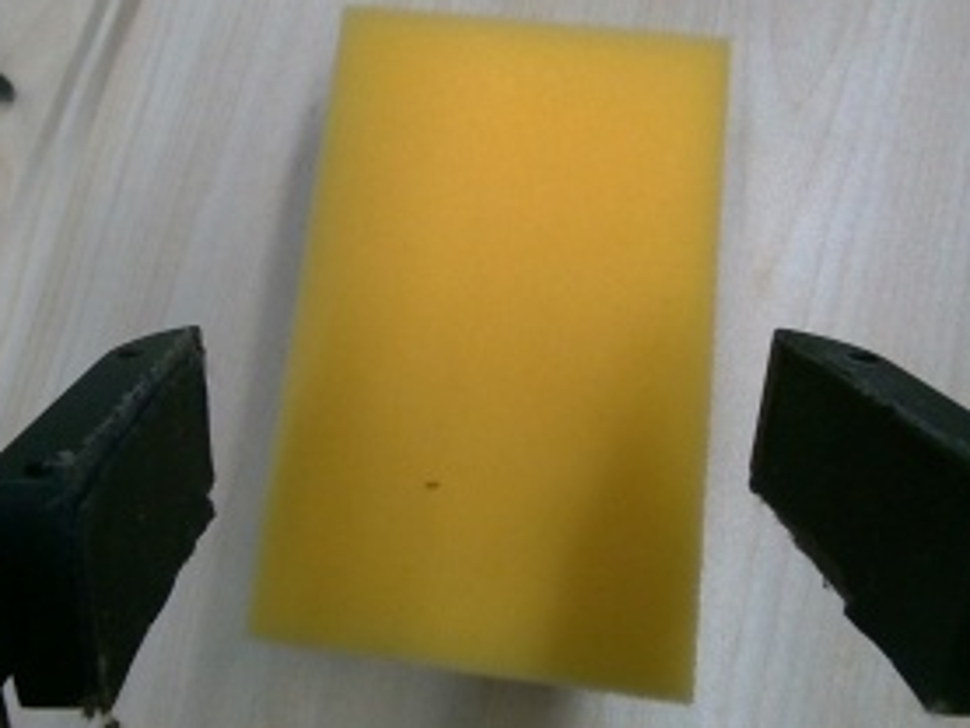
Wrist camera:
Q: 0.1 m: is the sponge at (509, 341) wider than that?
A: Nope.
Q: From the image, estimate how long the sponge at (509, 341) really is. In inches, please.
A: 4.2
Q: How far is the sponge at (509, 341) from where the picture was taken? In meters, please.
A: 0.124
